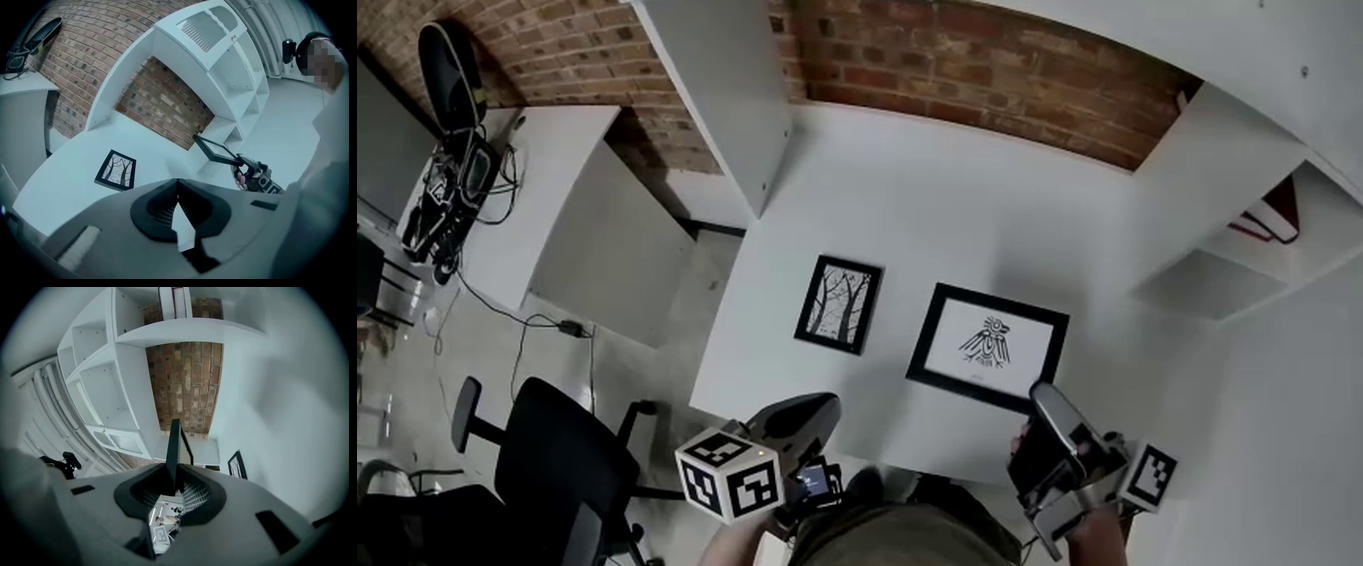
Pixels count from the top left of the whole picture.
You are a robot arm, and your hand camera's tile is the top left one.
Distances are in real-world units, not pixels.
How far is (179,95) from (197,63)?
34.4 centimetres

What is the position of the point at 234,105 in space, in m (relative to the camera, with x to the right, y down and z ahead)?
(0.476, -0.266, 0.572)

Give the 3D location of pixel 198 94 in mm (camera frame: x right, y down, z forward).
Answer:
(173, -334, 575)

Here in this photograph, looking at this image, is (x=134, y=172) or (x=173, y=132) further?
(x=173, y=132)

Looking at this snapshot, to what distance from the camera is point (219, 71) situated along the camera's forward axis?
1.781 feet

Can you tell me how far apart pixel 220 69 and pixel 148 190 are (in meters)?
0.871

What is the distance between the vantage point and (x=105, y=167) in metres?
0.206

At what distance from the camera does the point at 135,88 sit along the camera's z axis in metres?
0.501

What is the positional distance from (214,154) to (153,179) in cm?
26.9

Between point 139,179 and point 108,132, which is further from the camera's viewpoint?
point 108,132

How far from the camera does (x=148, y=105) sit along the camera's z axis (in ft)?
1.910

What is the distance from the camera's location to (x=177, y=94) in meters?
0.610

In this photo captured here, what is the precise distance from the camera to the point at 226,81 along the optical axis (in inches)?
23.58

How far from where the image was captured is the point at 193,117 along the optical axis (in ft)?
2.449

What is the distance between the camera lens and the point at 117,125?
48.2 centimetres

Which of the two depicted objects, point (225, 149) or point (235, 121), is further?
point (235, 121)

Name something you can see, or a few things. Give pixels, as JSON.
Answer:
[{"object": "white tabletop", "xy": [82, 157]}]

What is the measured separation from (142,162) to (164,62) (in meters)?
0.610
